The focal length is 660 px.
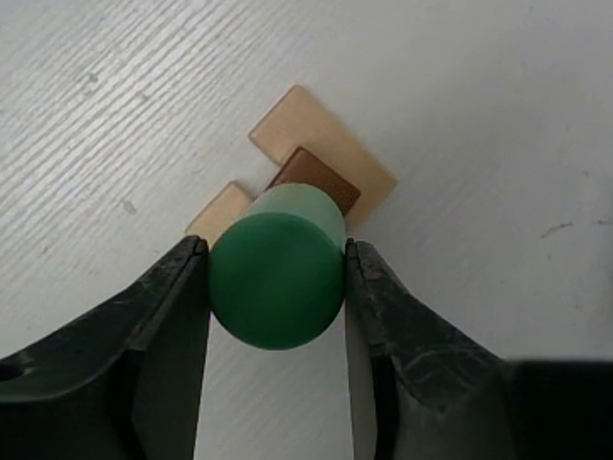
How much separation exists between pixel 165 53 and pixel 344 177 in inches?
3.60

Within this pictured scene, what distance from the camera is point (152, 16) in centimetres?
27.1

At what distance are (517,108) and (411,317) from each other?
218 mm

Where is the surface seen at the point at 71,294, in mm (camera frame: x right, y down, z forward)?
(-100, 27, 282)

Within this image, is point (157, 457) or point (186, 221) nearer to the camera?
point (157, 457)

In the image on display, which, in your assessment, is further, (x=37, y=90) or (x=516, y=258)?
(x=516, y=258)

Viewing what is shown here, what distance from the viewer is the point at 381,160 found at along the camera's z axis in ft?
0.944

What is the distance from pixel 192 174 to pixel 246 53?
0.185 feet

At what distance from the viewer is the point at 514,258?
299 millimetres

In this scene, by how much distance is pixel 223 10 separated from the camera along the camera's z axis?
10.75 inches

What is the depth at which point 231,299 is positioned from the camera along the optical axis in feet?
0.467

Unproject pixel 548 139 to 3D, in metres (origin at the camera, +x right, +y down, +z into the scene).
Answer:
(0.108, -0.041, 0.293)

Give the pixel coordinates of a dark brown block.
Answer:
(319, 181)

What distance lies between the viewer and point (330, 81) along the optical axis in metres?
0.281

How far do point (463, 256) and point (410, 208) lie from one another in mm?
33

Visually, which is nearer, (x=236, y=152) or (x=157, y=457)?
(x=157, y=457)

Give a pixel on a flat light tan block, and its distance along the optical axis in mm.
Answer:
(332,139), 271 mm

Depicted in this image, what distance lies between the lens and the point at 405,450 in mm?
72

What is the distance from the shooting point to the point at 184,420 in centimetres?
11.7
